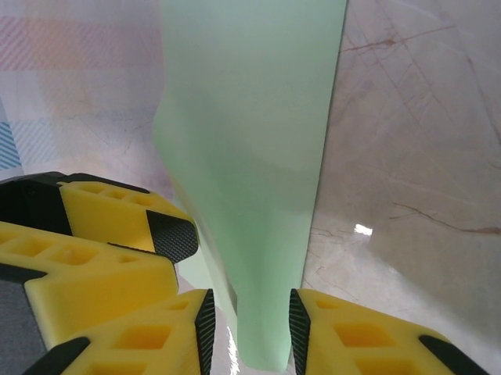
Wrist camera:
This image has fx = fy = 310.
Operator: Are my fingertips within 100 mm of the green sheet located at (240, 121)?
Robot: yes
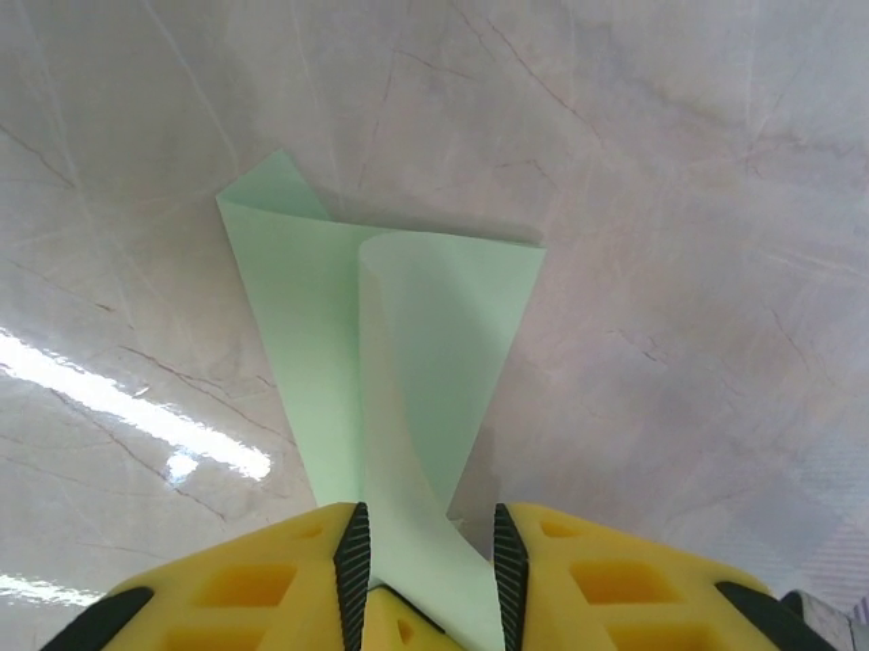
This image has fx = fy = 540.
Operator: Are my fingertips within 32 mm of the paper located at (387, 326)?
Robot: no
